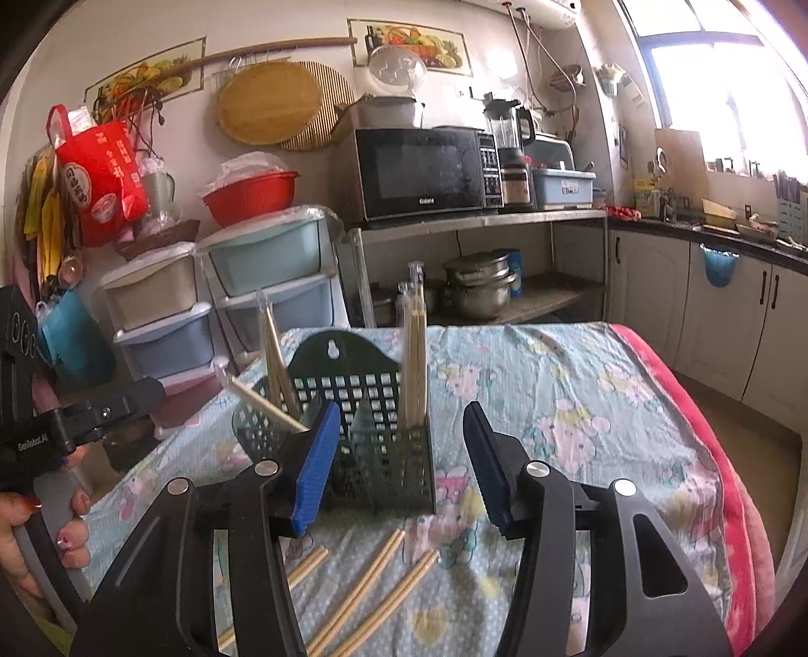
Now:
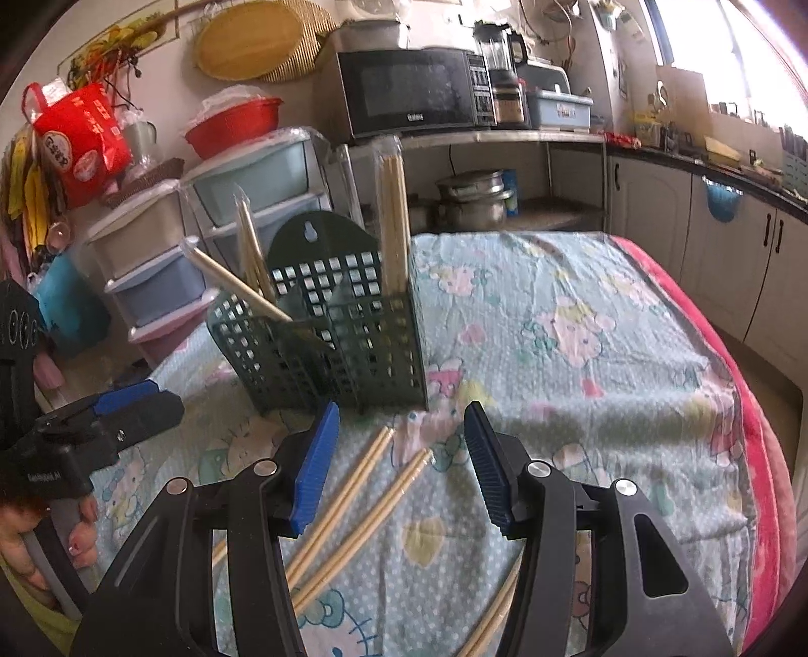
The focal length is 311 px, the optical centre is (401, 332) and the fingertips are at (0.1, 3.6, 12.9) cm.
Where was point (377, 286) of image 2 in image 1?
[394, 404]
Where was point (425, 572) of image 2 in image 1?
[432, 649]
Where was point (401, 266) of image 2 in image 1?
[421, 400]
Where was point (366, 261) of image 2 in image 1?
[384, 381]
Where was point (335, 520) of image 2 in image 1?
[352, 607]
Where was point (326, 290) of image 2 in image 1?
[345, 402]
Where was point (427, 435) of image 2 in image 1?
[434, 538]
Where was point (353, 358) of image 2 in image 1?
[367, 461]
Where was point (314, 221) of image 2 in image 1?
[336, 340]
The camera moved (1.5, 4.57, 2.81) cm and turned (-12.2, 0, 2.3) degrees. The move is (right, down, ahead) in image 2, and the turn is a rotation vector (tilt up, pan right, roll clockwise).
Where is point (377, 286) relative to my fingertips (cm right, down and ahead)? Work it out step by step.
In image 1: (394, 404)
Lens distortion: small
Corrected for the turn = (394, 404) rotated by (12.2, 0, -2.3) degrees = (396, 337)
Shift in y = 337 - 286 = 51 px
Pixels from centre = 337 - 332 = 5 px
Depth = (focal length * move down - pixels from centre * move ahead) / shift = (311 * 4.57 - 5 * 2.81) / 51 = (1421.27 - 14.05) / 51 = 1407.22 / 51 = 27.6 cm
Right of the camera = (x - centre x) * depth / focal length = (377 - 401) * 27.6 / 311 = -2.1 cm
Down from the camera = (y - centre y) * depth / focal length = (286 - 332) * 27.6 / 311 = -4.1 cm
Offset = (right, down, depth) - fingertips = (-2.1, -4.1, 27.6) - (0.1, 3.6, 12.9) = (-2.2, -7.7, 14.7) cm
Between the fingers? no
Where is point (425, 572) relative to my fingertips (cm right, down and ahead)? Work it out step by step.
In image 1: (432, 649)
Lens distortion: too large to triangulate
Depth by eye: about 14.4 cm
Right of the camera: about 1.5 cm
Down from the camera: about 14.3 cm
Offset = (right, down, depth) - fingertips = (1.5, 14.3, 14.4) - (0.1, 3.6, 12.9) = (1.4, 10.7, 1.5) cm
Between the fingers? no
